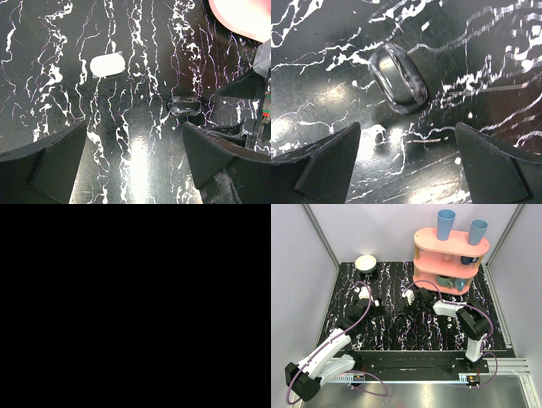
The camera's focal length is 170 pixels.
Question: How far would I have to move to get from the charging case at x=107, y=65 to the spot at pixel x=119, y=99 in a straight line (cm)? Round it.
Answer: It's about 7 centimetres.

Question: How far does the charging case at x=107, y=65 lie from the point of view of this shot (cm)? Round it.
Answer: It's about 32 centimetres away.

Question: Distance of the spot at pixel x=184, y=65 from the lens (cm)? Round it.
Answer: 37 centimetres from the camera.

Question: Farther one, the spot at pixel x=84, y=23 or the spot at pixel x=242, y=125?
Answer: The spot at pixel x=84, y=23, it's more distant.

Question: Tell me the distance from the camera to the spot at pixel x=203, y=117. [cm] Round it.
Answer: Maybe 35 centimetres.

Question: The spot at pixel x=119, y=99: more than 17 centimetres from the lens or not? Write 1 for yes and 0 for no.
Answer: 1

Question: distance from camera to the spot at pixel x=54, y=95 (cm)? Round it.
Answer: The depth is 31 centimetres.

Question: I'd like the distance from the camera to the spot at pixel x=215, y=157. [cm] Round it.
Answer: It's about 9 centimetres away.

